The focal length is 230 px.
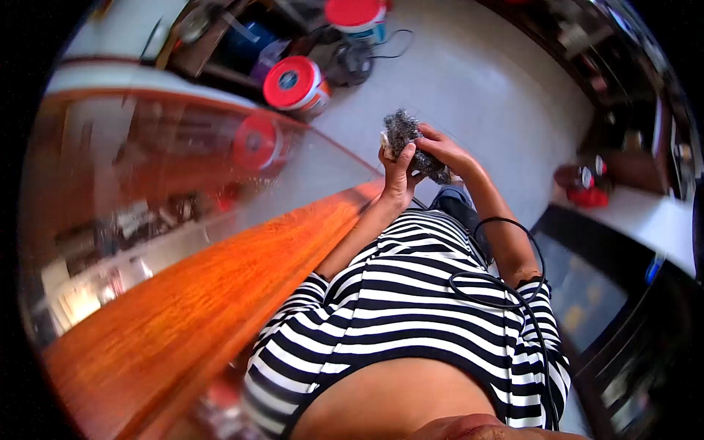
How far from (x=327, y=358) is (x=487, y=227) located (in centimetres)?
35.3

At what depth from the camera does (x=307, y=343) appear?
196mm

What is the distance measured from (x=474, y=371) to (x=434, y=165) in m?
0.345

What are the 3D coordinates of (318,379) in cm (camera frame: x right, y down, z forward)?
(-4.1, 13.0, 16.1)

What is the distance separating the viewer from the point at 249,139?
3.648ft

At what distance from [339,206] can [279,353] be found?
0.273 m

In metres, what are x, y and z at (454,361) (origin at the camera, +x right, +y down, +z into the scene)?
(0.073, 0.107, 0.152)

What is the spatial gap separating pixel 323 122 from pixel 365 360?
1.600m

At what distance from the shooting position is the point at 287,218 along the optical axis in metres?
0.258

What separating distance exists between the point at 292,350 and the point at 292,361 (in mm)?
12

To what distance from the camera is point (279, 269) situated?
18.2 cm

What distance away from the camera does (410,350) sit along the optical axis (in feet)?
0.544

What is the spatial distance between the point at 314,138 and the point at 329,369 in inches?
54.05

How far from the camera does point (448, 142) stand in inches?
14.30

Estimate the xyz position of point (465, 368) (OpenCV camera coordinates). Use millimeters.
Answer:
(82, 114, 146)

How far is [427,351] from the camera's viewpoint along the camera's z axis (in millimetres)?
161

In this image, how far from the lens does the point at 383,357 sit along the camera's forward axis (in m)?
0.169

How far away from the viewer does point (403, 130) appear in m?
0.367
